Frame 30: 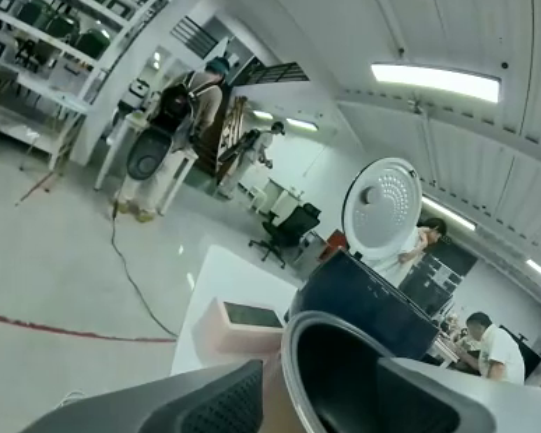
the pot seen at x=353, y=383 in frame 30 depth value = 20 centimeters
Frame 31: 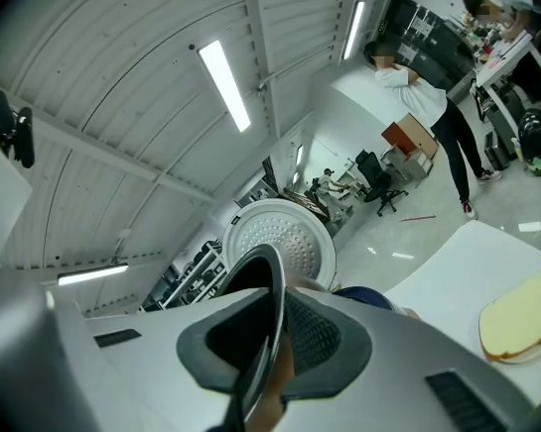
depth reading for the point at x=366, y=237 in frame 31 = 227 centimeters
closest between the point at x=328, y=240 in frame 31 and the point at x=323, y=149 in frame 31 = the point at x=328, y=240 in frame 31
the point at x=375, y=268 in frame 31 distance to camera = 156 centimeters
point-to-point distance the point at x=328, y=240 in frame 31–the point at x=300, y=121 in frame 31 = 390 centimeters
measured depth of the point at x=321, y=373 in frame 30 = 21 centimeters
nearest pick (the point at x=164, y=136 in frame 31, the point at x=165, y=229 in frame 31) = the point at x=164, y=136 in frame 31
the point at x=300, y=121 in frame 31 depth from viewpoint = 329 centimeters
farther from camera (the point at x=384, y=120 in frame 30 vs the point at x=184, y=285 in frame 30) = the point at x=384, y=120 in frame 30
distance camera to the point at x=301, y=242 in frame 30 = 356 centimeters
